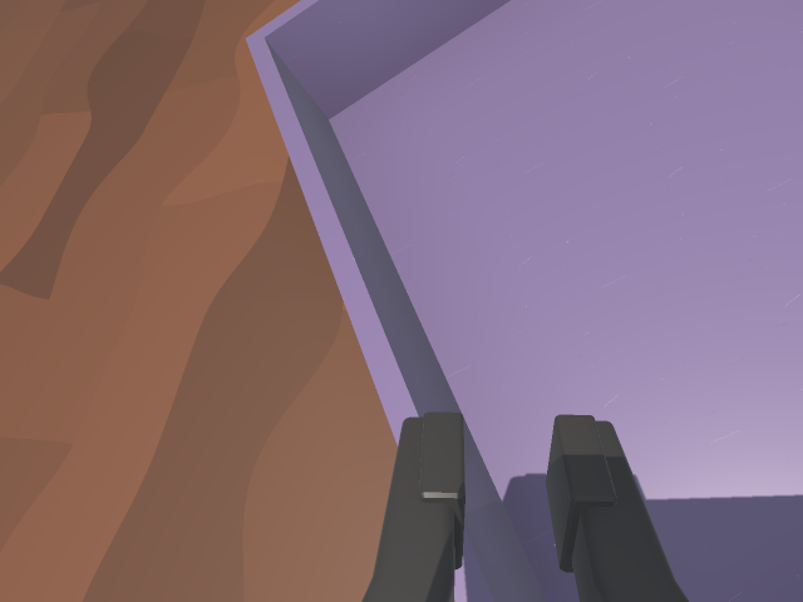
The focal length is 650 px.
**Question:** What left-right shift would put the TCP in line with the bin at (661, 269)? No need to be exact. Reply in plain English.
**Answer:** Roughly 6 centimeters to the right.

**Question:** How far apart sideways are the gripper tips and the surface at (24, 351), and in what direction? No need to be exact. Reply in plain English.
**Answer:** From here, 21 centimeters to the left.

**Question:** If the hand keeps moving straight where it points, how far until the fingertips are level with the bin? No need to be exact. Reply in plain English.
**Answer:** Approx. 10 centimeters.

**Question:** How far does the hand have to reach forward to get level with the surface at (24, 351)? No need to be exact. Reply in plain English.
**Answer:** 17 centimeters ahead.

**Question:** Is the surface at (170, 105) or the surface at (244, 315) nearer my end effector? Reply in plain English.
**Answer:** The surface at (244, 315) is the closer one.

